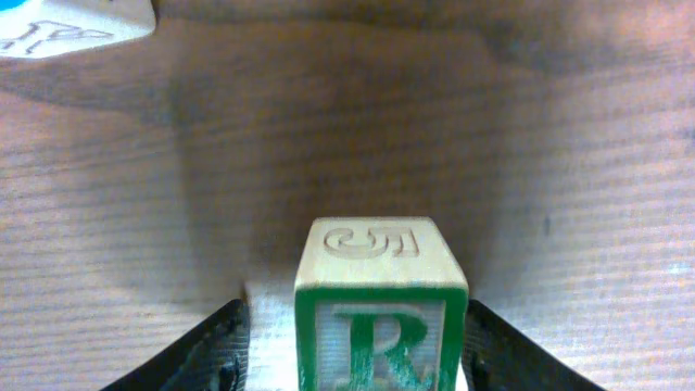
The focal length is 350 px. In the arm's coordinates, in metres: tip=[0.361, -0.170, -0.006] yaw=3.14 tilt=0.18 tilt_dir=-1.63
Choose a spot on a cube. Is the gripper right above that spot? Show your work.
Cube: pixel (382, 286)
Going straight down, the gripper lands at: (346, 317)
Gap right in the picture ≈ 0.006 m
Gap up in the picture ≈ 0.028 m
Picture right, in the arm's axes = (cos(yaw), sin(yaw)) = (cos(3.14), sin(3.14)) = (-1.000, 0.002)
Picture up, in the arm's axes = (-sin(yaw), cos(yaw)) = (-0.002, -1.000)
Move = gap right × picture right + gap up × picture up = 0.006 × (-1.000, 0.002) + 0.028 × (-0.002, -1.000) = (-0.006, -0.028) m
New position = tip + move = (0.361, -0.170) + (-0.006, -0.028) = (0.355, -0.198) m
Length of the move = √((-0.006)² + (-0.028)²) = 0.029 m
Lined up (within 0.02 m)? 0.029 ≥ 0.02, so no
